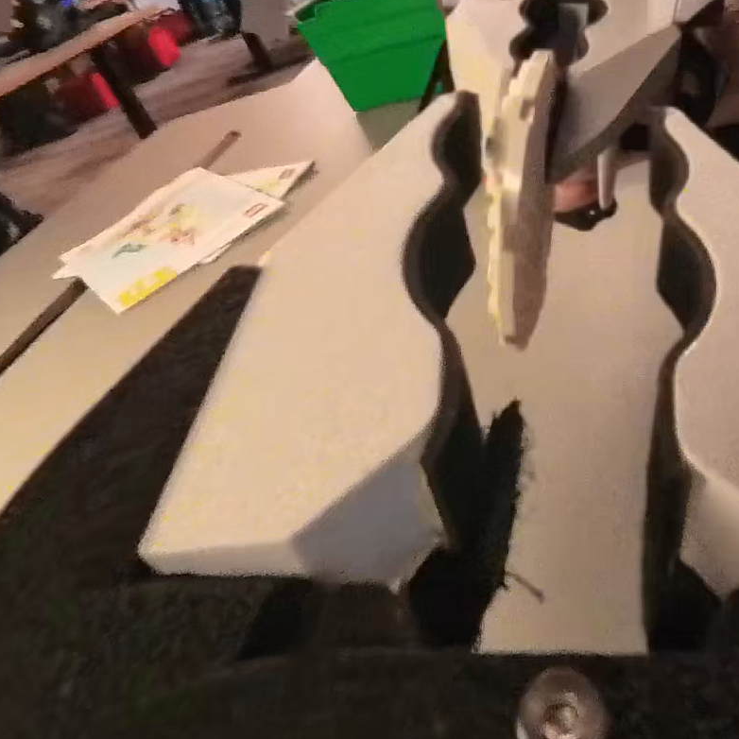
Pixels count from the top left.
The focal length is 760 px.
Question: What's the depth to the spot at (737, 516)? (Unit: m) Just the number.
Answer: 0.066

Question: What's the depth to the spot at (569, 232)? (Unit: m) Just the number.
Answer: 0.369

Question: What's the depth to the spot at (328, 410)? (Unit: m) Just the number.
Answer: 0.082

Question: What's the depth to the spot at (506, 256)? (Unit: m) Just the number.
Answer: 0.142

Question: What's the depth to the spot at (289, 610)? (Unit: m) Just the number.
Answer: 0.072

Question: What's the depth to the spot at (592, 610)? (Unit: m) Just the number.
Answer: 0.222

Question: From the camera, how far is the spot at (179, 288)? (Unit: m) Just the number.
Answer: 0.530

